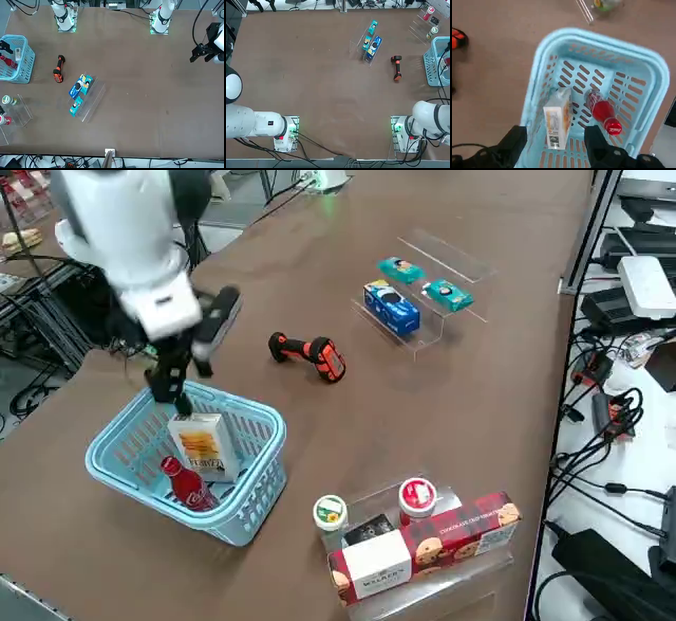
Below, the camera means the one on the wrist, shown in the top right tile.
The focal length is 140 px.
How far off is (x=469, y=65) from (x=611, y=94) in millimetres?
419

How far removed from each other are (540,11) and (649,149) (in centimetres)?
57.0

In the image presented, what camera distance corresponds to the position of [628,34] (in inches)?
14.93

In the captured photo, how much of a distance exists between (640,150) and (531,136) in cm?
39.9

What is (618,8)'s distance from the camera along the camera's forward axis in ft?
1.192

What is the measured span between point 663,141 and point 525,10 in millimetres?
1760

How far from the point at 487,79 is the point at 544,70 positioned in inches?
10.34

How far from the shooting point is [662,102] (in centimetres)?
42.9

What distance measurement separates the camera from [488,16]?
363 mm

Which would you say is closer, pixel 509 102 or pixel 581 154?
pixel 581 154

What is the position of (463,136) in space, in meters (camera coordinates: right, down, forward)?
(-0.340, 0.170, 0.447)

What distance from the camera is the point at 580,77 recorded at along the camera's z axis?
0.405 meters

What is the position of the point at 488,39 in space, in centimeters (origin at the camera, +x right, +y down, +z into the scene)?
(-21.4, -12.8, 37.7)

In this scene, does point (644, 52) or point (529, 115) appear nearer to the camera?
point (644, 52)

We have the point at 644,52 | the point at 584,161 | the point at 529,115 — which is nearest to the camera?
the point at 644,52

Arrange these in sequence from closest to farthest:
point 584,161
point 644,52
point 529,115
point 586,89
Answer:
point 644,52
point 529,115
point 584,161
point 586,89

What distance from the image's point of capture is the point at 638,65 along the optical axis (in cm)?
26.0

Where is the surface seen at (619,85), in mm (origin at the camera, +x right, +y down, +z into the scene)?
(141, 1, 350)

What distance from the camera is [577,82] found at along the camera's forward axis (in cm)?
40.9

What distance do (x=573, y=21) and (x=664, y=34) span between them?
26.1 centimetres

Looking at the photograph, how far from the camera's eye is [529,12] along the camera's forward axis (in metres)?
0.363

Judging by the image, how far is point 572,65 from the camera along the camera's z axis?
396mm

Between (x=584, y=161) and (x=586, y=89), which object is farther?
(x=586, y=89)
